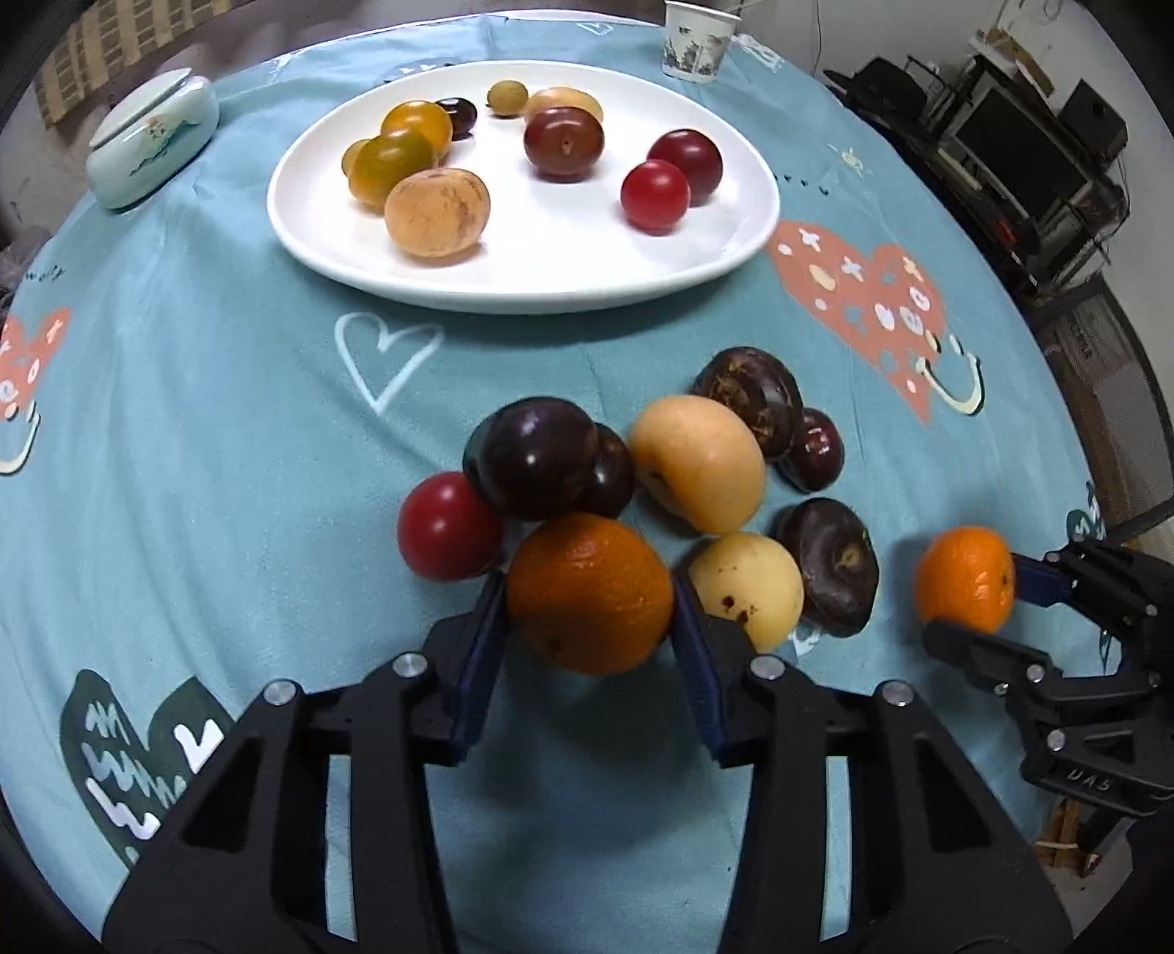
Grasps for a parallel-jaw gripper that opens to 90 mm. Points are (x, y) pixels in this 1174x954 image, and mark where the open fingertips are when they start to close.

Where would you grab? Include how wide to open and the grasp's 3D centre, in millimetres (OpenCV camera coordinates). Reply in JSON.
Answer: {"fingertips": [[382, 234], [500, 258]], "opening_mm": 55, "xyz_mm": [-60, -89, 159]}

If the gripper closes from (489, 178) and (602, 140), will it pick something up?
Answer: Yes

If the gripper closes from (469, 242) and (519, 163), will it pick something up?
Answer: No

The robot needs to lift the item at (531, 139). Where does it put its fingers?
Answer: [[519, 147], [606, 178]]

